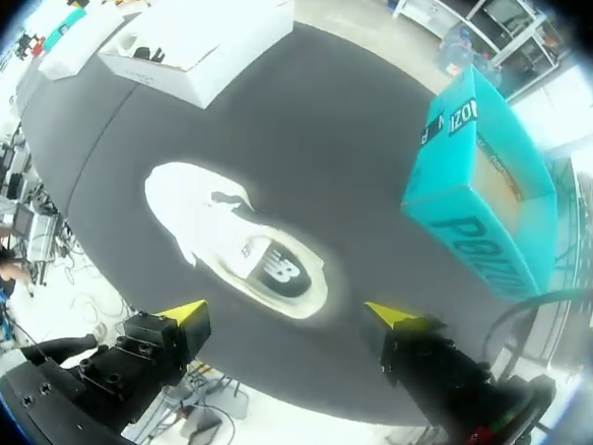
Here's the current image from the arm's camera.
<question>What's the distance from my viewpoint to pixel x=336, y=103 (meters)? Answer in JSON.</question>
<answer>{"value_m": 0.333}</answer>
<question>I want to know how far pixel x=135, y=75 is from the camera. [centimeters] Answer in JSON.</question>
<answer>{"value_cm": 27.8}</answer>
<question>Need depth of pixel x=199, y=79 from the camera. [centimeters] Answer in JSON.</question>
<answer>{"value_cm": 24.8}</answer>
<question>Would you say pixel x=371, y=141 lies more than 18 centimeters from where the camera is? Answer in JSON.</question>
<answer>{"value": true}</answer>
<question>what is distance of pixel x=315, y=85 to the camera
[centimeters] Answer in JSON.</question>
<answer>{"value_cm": 33.3}</answer>
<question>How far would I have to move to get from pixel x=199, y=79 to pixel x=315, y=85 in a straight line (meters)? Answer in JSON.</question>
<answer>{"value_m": 0.202}</answer>
